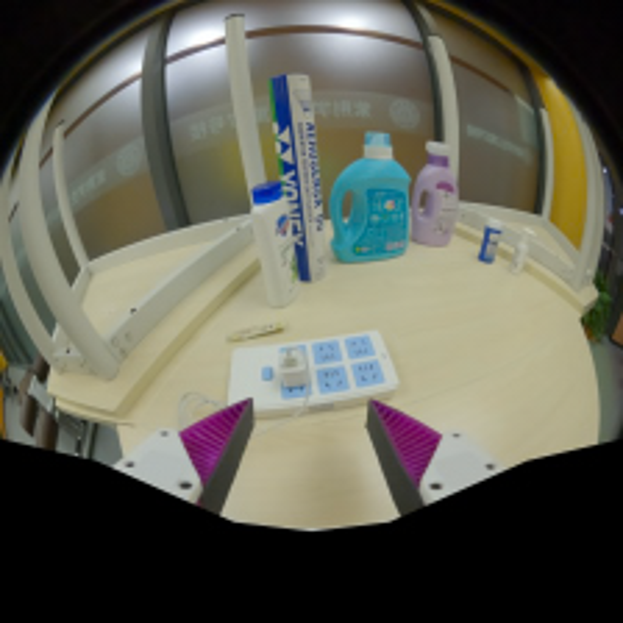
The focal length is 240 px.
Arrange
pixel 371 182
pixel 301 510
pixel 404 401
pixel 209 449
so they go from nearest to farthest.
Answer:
pixel 209 449 → pixel 301 510 → pixel 404 401 → pixel 371 182

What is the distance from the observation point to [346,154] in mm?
688

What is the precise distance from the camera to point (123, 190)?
1.962 feet

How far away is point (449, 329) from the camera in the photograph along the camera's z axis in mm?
353

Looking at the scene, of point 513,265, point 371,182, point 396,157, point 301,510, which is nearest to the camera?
point 301,510

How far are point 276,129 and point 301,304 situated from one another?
0.30 m

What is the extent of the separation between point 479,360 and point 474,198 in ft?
2.98

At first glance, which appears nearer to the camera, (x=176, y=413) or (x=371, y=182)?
(x=176, y=413)

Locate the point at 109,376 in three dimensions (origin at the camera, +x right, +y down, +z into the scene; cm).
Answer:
(-33.0, 10.8, 27.8)

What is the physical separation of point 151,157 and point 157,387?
0.68 metres

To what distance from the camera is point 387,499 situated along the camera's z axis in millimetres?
183

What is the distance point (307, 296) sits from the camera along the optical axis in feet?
1.47

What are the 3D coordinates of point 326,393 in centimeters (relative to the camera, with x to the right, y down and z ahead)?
(1.7, 9.3, 26.3)

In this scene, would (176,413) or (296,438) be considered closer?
(296,438)

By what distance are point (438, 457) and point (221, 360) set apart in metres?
0.33

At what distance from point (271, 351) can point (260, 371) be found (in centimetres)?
3.3

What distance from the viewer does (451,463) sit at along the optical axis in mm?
71

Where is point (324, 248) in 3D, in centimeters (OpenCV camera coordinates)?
(2.3, -11.7, 45.2)

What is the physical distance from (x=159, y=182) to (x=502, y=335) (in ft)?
3.15

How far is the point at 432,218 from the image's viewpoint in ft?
1.70

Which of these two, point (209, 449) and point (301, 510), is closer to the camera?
point (209, 449)

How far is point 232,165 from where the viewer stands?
660 millimetres

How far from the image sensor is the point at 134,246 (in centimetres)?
59.7
